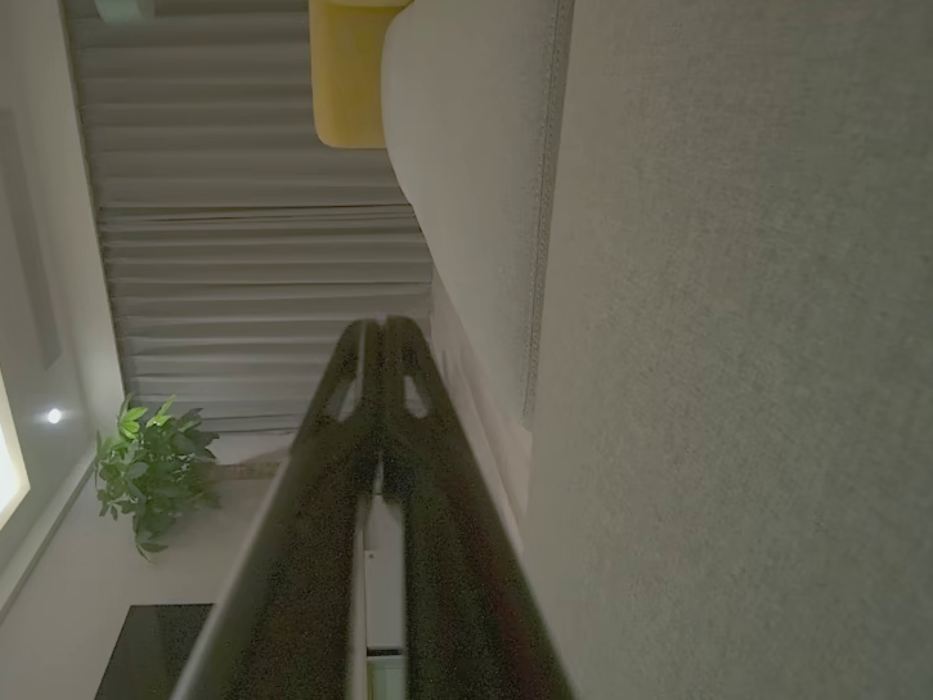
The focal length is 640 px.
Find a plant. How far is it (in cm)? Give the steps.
Pixel: (153, 460)
Edges: (101, 509), (201, 429)
Size in pixels = √((201 - 101)² + (509 - 429)²) = 128 px
True size ≈ 67.2 cm
Depth = focal length · true size / size in pixels = 640 · 67.2 / 128 = 336.0 cm
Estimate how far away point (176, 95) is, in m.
3.475
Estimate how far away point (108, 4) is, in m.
2.855
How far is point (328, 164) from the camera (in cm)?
361.9
